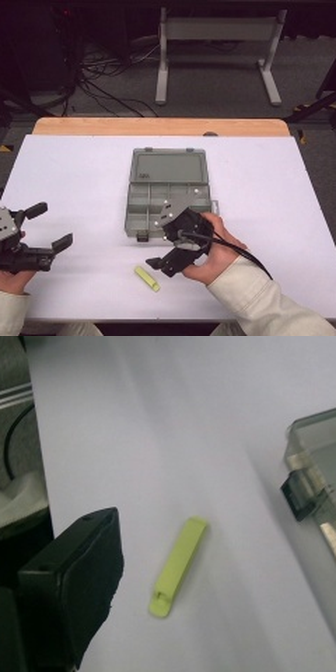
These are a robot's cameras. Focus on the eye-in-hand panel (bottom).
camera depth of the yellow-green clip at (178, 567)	7.6 inches.
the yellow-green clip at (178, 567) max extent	2.7 inches.
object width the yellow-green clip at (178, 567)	0.6 inches.
